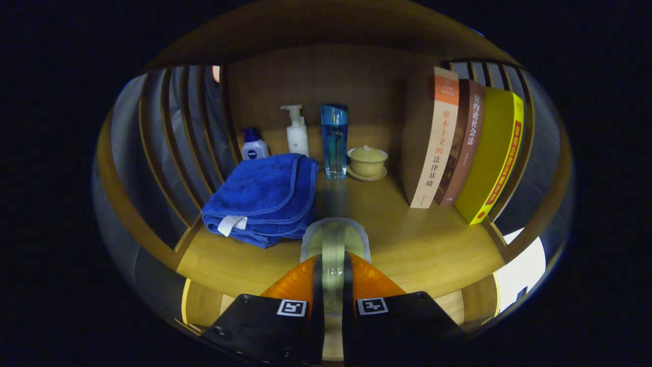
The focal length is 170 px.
how far away is the folded blue towel near (264, 199) from the camera in this shot
Answer in centimetres.
22.6 cm
how far away is the blue cap near (251, 134) from the camera in this shot
Answer in centimetres.
34.5 cm
how far away is the lid near (368, 154) from the camera in this shot
Answer in centimetres.
33.9 cm
how far away is the white pump bottle near (296, 132) from the camera in this shot
Answer in centimetres.
34.2 cm
how far away is the spot at pixel (383, 238) from the camera in this shot
Answer in centimetres.
23.4 cm
